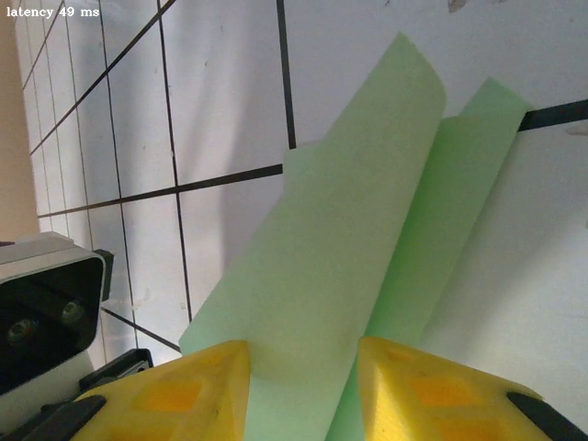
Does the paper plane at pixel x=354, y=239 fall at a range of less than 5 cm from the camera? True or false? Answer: false
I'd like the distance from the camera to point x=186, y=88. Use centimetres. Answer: roughly 19.1 cm
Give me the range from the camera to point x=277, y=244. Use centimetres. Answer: roughly 8.9 cm
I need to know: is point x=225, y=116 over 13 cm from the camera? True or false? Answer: true
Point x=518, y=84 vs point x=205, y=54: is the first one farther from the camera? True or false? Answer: false
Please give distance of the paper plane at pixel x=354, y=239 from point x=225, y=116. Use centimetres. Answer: roughly 10.9 cm
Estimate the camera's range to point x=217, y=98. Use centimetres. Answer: roughly 17.1 cm
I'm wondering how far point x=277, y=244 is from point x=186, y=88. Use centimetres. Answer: roughly 13.8 cm
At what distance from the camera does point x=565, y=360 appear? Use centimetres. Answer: roughly 8.0 cm
